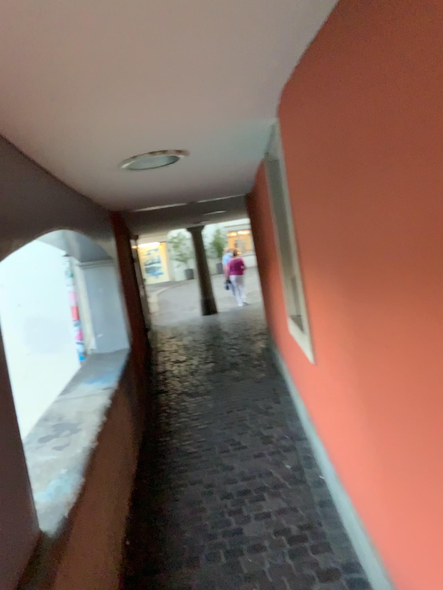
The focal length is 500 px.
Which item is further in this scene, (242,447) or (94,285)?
(94,285)

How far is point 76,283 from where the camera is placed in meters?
4.45

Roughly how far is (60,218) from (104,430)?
122 cm

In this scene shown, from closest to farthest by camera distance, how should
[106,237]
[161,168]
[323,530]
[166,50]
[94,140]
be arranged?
[166,50], [94,140], [323,530], [161,168], [106,237]

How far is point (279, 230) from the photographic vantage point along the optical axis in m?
3.06

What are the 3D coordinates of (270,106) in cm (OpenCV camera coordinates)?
(22, -80, 218)

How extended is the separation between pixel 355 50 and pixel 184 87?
2.25 feet

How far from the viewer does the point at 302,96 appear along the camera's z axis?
158 cm

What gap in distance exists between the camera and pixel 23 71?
4.36 ft

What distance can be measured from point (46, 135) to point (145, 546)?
1955 millimetres

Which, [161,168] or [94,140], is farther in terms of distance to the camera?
[161,168]

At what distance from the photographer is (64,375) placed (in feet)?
11.6

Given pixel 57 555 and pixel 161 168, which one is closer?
pixel 57 555

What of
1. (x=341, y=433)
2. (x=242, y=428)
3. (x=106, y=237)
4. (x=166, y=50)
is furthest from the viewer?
(x=106, y=237)

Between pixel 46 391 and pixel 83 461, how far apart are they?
1029 millimetres

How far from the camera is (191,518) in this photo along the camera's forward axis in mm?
2625

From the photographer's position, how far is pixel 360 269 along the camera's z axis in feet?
4.58

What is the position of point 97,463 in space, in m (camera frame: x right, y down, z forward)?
(-0.55, 0.78, 2.23)

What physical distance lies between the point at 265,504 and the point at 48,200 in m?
1.97

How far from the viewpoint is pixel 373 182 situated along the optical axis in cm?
120

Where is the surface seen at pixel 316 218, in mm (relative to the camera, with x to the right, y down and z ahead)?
(338, -246, 1755)

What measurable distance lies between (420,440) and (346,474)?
3.04 feet

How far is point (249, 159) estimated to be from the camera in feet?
11.0
